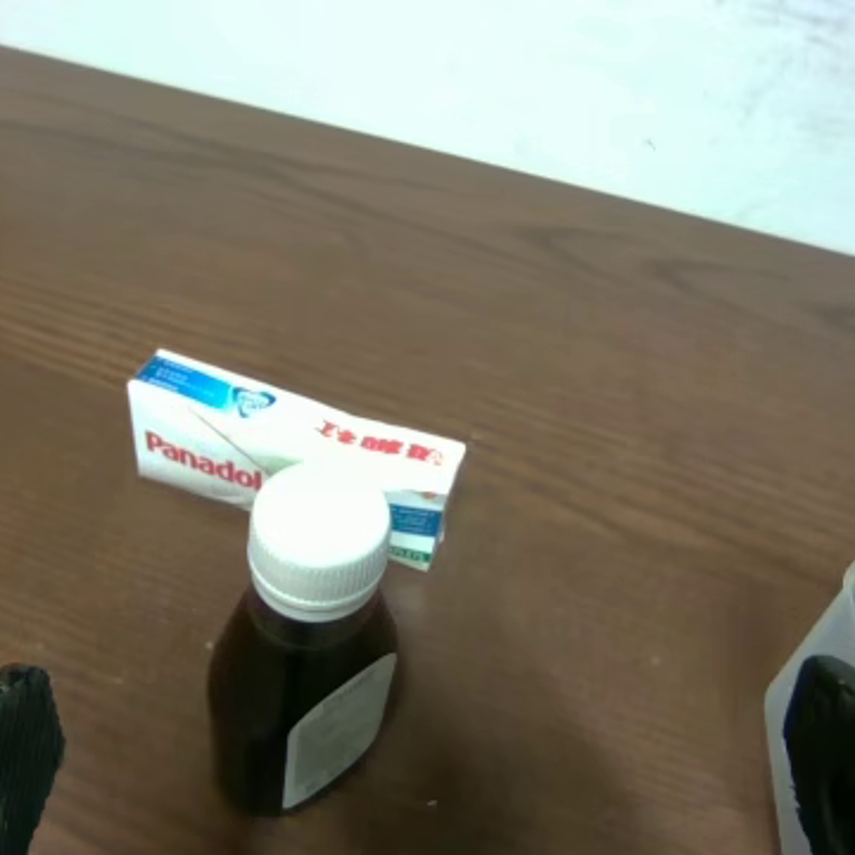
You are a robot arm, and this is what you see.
- Does a 0.02 m opening suffice to grasp the bottle across its width? True or false?
= false
- The bottle — depth, in m? Just the number.
= 0.17
